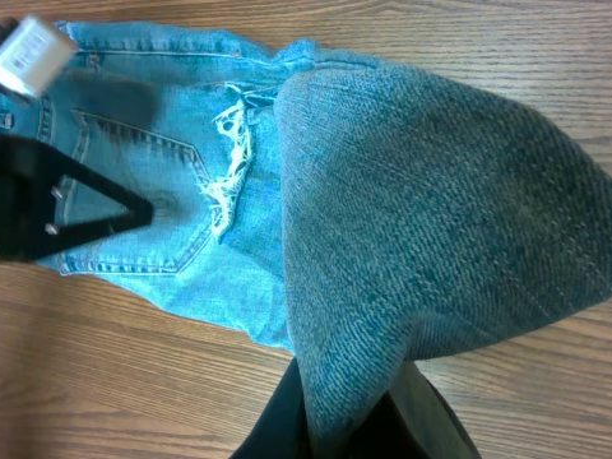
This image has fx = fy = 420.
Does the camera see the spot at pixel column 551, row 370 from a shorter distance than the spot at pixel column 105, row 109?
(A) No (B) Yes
B
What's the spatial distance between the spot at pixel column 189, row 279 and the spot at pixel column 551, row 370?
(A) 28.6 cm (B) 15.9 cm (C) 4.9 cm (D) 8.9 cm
A
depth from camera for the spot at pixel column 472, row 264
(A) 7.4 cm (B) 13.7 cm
A
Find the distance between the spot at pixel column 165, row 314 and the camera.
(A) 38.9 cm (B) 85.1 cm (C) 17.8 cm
A
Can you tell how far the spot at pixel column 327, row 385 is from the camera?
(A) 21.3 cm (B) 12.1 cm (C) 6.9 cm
C
